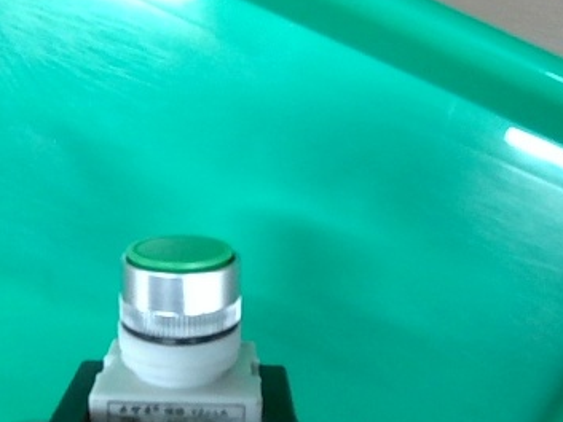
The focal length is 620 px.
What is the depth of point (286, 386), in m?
0.148
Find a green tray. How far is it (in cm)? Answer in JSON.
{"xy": [15, 59], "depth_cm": 21.7}
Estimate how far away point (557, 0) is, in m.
0.197
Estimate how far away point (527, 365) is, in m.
0.226
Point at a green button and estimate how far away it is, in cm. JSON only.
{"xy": [163, 253], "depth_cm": 13.9}
